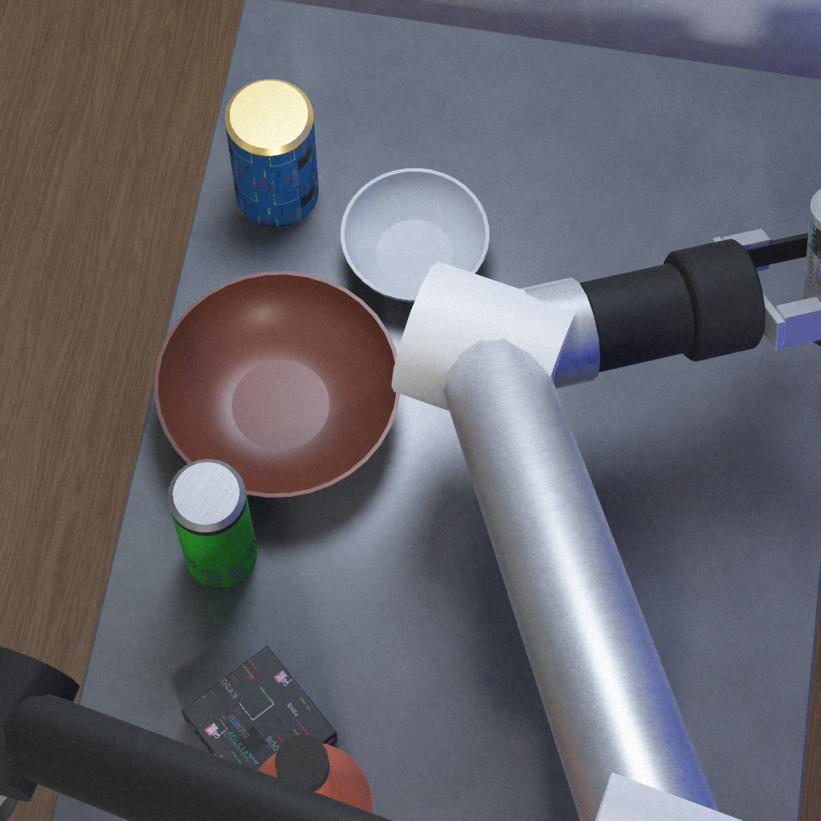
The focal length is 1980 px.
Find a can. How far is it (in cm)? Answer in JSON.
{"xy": [213, 523], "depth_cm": 133.4}
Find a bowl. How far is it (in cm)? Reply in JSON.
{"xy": [277, 382], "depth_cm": 151.6}
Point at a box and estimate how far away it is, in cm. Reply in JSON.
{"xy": [255, 713], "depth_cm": 139.3}
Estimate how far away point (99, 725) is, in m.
0.92
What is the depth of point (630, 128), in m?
1.61
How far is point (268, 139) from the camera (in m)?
1.46
